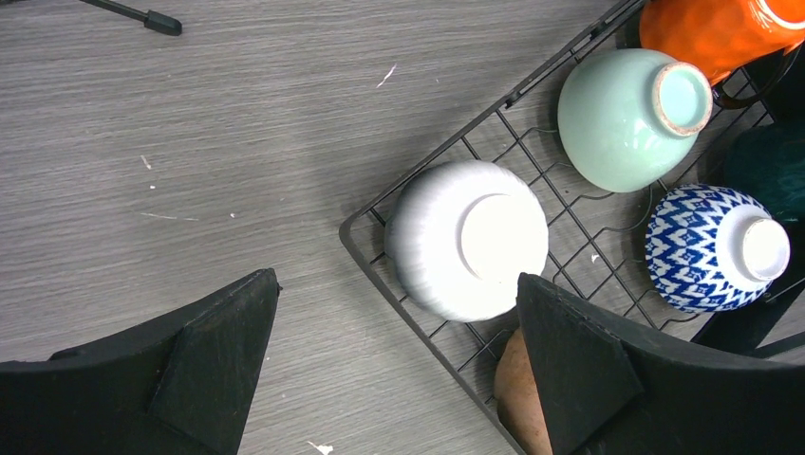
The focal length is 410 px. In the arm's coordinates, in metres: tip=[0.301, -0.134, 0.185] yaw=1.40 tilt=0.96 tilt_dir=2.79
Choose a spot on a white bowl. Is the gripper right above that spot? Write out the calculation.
White bowl: at (465, 227)
Spot straight below the gripper: (341, 267)
Gap right in the picture ≈ 0.062 m
Gap up in the picture ≈ 0.026 m
Picture right, in the arm's axes = (cos(yaw), sin(yaw)) = (cos(1.40), sin(1.40)) = (0.170, 0.985)
Picture up, in the arm's axes = (-sin(yaw), cos(yaw)) = (-0.985, 0.170)
Move = gap right × picture right + gap up × picture up = 0.062 × (0.170, 0.985) + 0.026 × (-0.985, 0.170) = (-0.015, 0.065) m
New position = tip + move = (0.301, -0.134) + (-0.015, 0.065) = (0.286, -0.069) m
Distance to move = √((-0.015)² + 0.065²) = 0.067 m
Lined up (within 0.02 m)? 0.067 ≥ 0.02, so no
